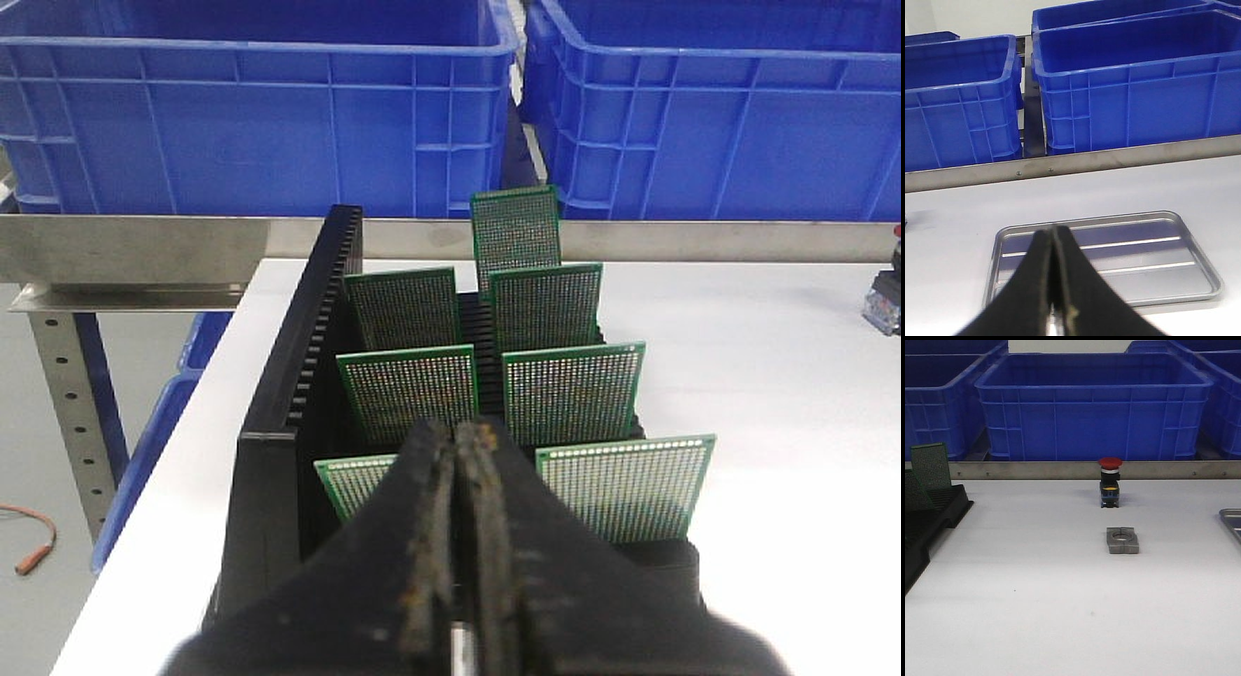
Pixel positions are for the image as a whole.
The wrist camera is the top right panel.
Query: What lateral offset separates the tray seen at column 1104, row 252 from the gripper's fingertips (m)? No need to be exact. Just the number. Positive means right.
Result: +0.06
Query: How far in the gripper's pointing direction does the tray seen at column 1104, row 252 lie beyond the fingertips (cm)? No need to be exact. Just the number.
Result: 25
